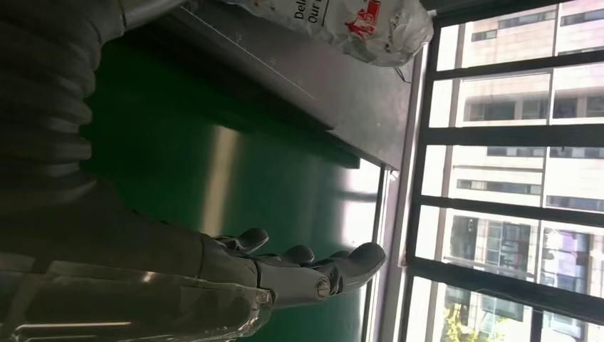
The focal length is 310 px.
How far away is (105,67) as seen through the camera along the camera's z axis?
0.263 meters

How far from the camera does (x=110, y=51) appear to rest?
26.4 cm

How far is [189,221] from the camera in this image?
1.148 ft

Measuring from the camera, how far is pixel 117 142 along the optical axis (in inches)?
11.00
